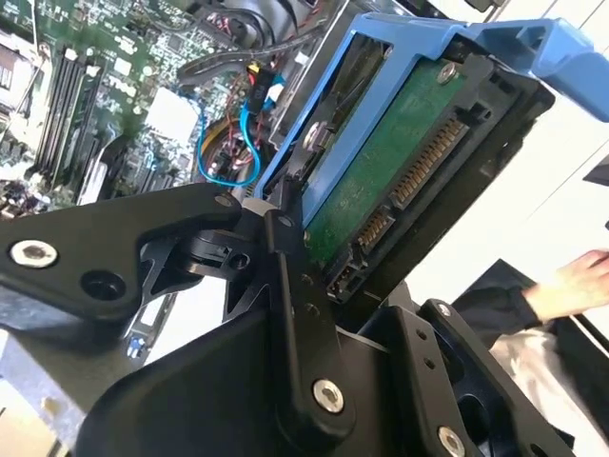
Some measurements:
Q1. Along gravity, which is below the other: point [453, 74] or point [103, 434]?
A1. Point [453, 74]

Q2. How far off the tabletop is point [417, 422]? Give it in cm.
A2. About 35.5 centimetres

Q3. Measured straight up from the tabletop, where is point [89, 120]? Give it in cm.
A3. About 0.0 centimetres

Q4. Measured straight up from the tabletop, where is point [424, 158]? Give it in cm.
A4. About 30.6 centimetres

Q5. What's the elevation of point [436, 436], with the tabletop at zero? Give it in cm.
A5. About 35.8 centimetres

